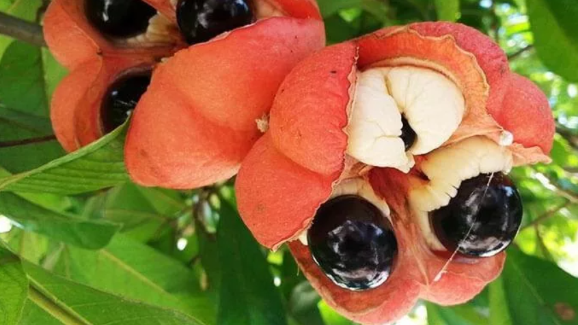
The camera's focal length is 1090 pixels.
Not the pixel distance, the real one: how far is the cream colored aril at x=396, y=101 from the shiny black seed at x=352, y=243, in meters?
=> About 0.04 meters
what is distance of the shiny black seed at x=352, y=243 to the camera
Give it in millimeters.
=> About 271 millimeters
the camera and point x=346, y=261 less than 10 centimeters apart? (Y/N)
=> N
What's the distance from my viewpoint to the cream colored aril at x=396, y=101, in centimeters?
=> About 26 centimeters
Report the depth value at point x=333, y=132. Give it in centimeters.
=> About 25 centimeters
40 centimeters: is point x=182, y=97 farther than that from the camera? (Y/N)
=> N
